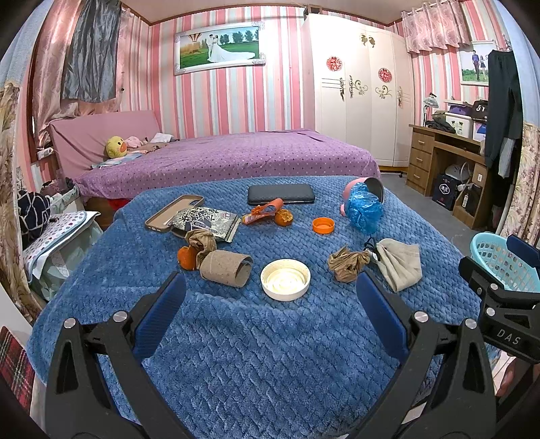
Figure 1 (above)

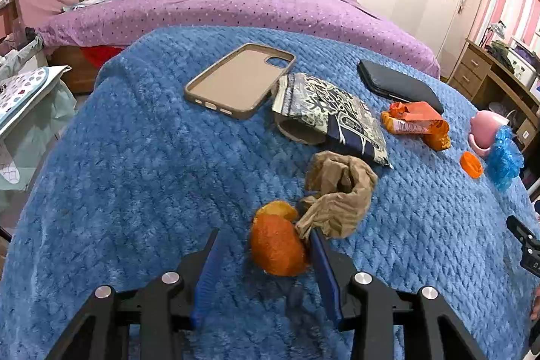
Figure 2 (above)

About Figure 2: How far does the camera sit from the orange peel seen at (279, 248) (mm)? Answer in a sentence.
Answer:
Its depth is about 111 mm.
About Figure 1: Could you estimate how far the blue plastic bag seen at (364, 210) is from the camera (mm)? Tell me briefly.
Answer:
Maybe 329 mm.
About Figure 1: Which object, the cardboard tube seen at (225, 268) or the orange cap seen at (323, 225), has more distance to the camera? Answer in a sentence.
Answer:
It's the orange cap.
